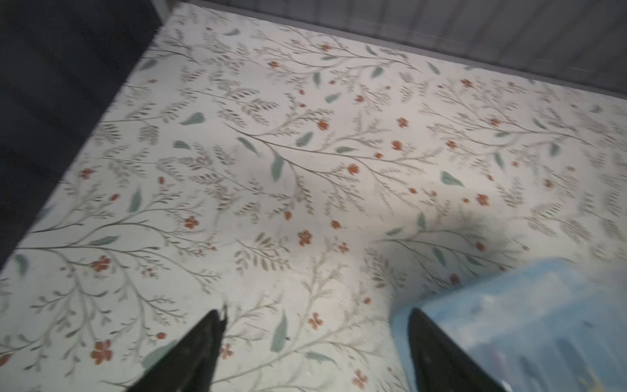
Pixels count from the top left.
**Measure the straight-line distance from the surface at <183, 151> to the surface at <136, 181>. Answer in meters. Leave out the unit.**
0.060

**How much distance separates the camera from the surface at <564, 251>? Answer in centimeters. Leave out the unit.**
27.0

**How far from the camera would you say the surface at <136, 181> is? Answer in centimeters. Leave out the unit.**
25.9

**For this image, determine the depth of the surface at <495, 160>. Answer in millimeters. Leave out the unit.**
310

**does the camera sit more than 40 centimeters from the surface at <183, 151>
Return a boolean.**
False

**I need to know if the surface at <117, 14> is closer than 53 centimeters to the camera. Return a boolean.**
True

